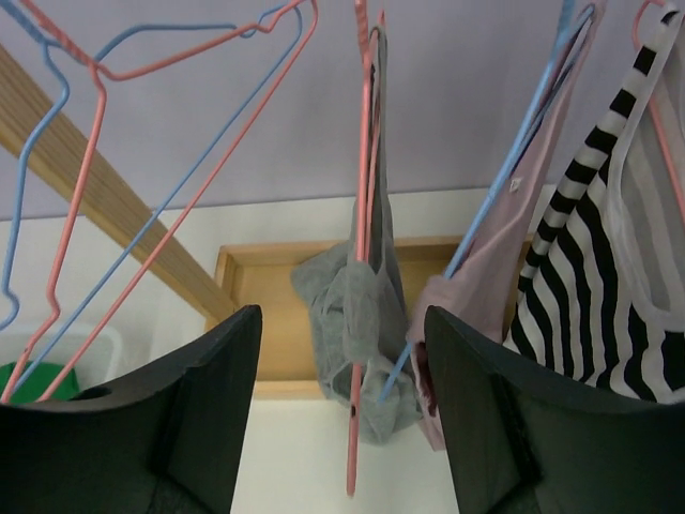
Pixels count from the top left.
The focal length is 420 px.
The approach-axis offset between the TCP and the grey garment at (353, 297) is 0.047 meters.
